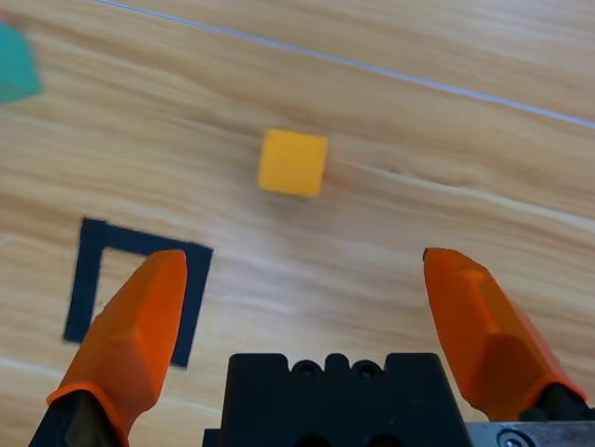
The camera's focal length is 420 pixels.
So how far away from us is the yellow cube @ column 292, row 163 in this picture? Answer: Roughly 0.267 meters
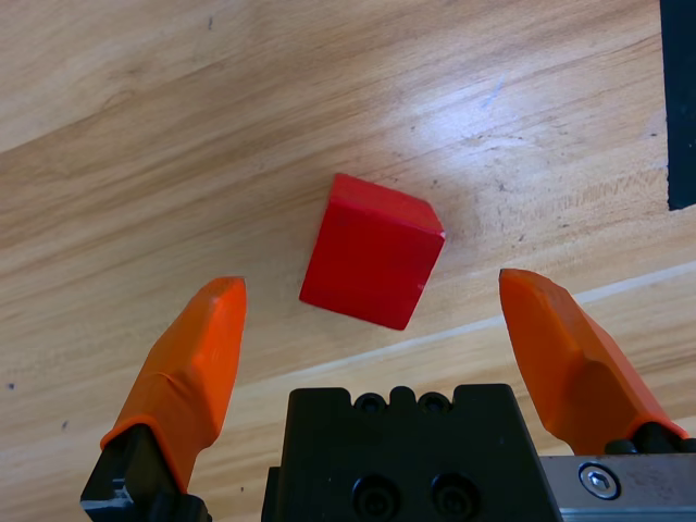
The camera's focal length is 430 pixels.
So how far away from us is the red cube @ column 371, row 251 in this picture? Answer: Roughly 0.141 meters
